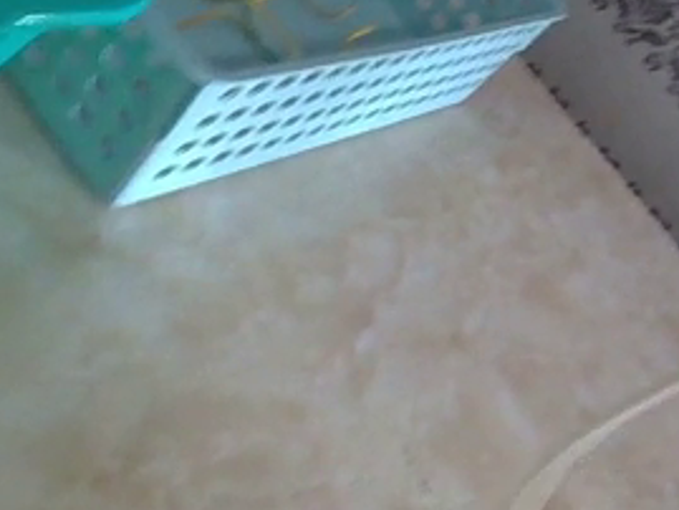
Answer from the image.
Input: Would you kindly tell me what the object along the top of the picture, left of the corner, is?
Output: It is a plastic basket with rows of holes in its sides.
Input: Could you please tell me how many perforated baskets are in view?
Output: There is one perforated basket in view.
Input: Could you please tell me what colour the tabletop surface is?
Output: The surface is a mottled beige.
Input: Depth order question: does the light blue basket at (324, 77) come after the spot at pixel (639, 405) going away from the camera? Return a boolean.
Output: False
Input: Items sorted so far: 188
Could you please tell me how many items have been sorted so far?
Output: So far, 188 items have been sorted.
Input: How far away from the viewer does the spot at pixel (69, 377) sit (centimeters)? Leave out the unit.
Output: 33.3
